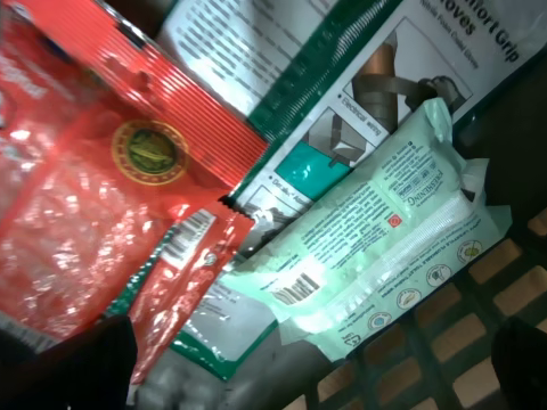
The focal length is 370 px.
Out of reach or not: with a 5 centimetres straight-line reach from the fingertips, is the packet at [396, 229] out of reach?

Yes.

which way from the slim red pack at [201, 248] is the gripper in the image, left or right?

right

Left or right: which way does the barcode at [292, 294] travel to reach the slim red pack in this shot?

left

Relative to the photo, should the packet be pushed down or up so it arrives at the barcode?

down

